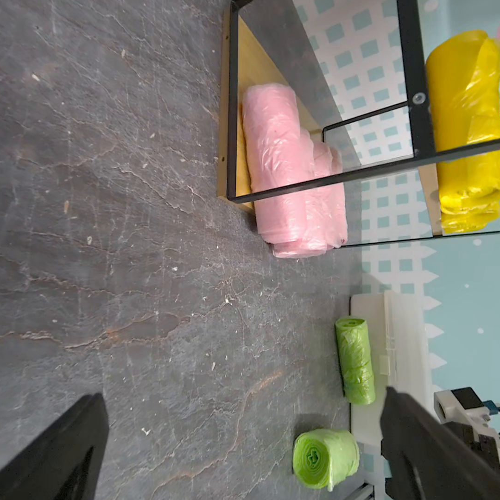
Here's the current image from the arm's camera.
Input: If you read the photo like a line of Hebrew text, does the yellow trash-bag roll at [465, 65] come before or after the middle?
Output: before
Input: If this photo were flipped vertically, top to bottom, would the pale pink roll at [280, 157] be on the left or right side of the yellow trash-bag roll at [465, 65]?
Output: left
